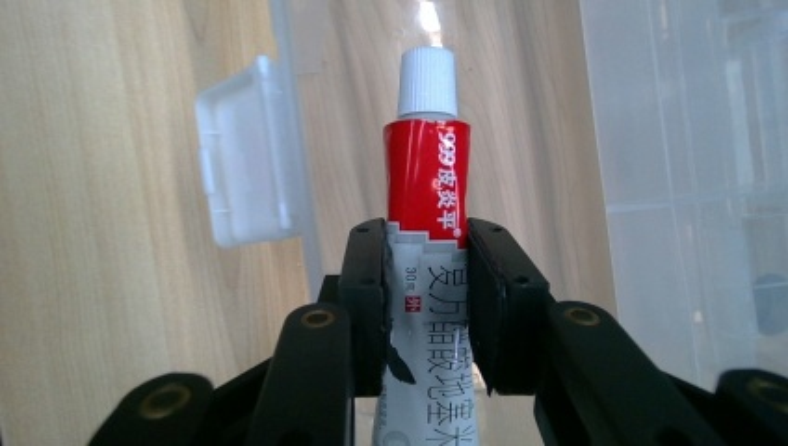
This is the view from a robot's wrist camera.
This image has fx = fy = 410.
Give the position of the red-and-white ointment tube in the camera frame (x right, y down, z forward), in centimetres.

(0.7, 4.1, 8.5)

